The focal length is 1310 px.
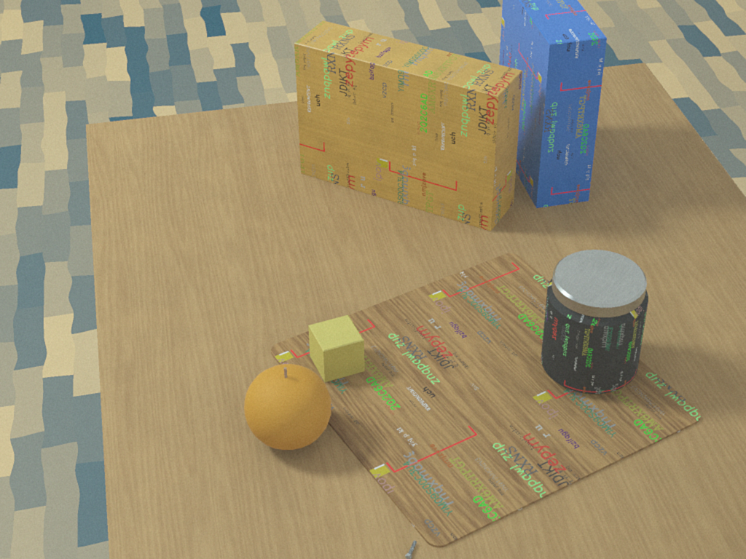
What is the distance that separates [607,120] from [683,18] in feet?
6.599

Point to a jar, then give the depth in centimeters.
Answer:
[594, 322], 113.1 centimeters

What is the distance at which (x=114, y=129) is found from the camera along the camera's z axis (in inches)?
61.43

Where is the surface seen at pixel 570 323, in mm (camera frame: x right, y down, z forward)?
(172, 38, 1141)

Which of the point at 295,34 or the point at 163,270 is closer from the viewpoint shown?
the point at 163,270

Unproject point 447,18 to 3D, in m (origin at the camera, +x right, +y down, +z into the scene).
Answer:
(0.197, -0.690, 3.452)

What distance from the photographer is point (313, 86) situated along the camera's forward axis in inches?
55.06

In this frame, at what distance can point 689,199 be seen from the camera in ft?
4.702

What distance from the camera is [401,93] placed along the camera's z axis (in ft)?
4.414

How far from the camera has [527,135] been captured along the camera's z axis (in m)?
1.414

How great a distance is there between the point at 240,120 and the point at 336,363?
0.482 meters

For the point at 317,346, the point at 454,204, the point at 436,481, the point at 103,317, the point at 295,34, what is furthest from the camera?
the point at 295,34

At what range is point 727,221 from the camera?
1400 millimetres

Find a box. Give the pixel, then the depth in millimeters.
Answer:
(554, 94), 1337 millimeters

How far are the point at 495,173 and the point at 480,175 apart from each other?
0.053ft

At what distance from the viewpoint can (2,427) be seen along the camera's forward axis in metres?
2.262

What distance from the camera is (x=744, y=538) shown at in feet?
3.466

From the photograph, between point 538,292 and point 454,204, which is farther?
point 454,204

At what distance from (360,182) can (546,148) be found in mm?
210
